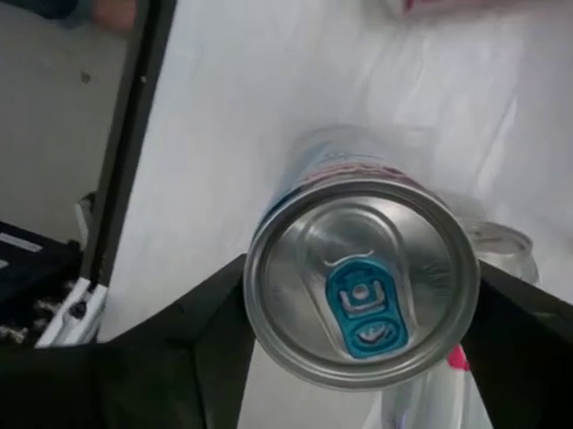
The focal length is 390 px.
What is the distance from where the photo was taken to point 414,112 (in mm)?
198

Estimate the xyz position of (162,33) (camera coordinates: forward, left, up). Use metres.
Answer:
(0.205, 0.063, 0.093)

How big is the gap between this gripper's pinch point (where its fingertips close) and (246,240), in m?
0.13

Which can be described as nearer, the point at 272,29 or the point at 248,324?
the point at 248,324

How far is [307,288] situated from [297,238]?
0.01 m

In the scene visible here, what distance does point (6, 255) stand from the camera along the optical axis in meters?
0.40

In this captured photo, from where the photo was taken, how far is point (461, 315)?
82mm

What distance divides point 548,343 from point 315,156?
0.16 metres

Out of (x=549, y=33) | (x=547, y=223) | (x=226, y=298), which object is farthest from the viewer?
(x=547, y=223)

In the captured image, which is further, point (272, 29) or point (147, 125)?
point (147, 125)

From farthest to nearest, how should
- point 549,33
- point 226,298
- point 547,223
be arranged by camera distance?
point 547,223 → point 549,33 → point 226,298

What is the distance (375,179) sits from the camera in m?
0.08

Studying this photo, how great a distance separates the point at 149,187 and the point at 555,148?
224mm

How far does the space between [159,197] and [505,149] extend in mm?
194

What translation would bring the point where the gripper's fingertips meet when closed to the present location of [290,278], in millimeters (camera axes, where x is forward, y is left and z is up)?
(-23, 19, 4)

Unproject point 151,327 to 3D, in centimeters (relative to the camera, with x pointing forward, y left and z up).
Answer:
(6.7, 2.3, -1.9)

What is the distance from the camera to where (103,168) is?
23.1 cm

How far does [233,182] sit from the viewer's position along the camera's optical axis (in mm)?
221

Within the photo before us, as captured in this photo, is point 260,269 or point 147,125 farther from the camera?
point 147,125

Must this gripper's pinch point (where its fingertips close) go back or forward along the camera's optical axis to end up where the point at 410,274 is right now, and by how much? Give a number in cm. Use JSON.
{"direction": "back", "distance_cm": 2.5}

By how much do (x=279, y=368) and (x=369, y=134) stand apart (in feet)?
0.52

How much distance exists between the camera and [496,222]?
8.13 inches

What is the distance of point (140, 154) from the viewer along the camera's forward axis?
8.79 inches

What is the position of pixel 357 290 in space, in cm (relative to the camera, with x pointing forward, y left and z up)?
(8.2, -1.5, -1.6)

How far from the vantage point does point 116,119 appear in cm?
22.0

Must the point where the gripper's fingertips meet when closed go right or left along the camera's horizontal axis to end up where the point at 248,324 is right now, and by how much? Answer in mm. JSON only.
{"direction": "left", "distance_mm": 28}

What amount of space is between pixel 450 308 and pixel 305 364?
3.5 cm
